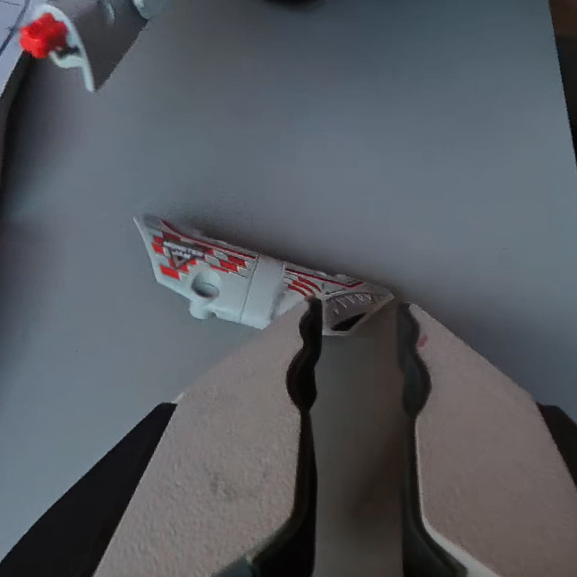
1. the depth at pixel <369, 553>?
141 mm.
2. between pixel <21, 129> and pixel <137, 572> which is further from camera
Pixel <21, 129>.
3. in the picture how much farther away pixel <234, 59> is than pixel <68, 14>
122 mm.
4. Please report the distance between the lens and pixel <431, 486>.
72 mm.
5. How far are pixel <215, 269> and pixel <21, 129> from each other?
86 mm.
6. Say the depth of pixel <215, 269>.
159 mm.
